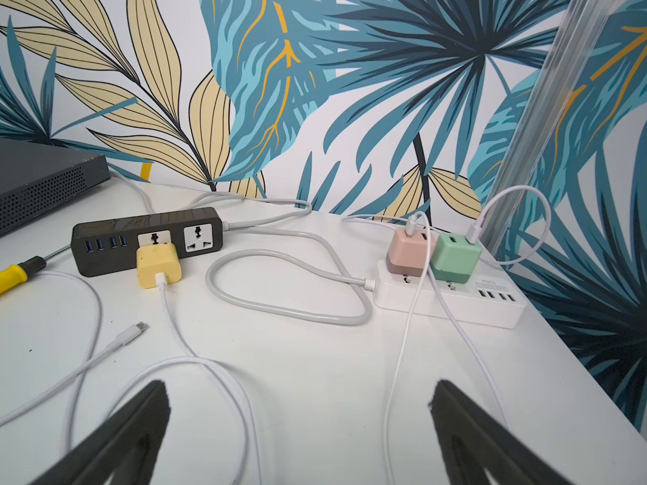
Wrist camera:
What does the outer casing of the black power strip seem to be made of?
It seems to be made of hard plastic.
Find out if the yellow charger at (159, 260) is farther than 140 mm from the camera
yes
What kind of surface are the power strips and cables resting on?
They are resting on a smooth white tabletop.
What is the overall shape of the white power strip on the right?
A long rectangular block
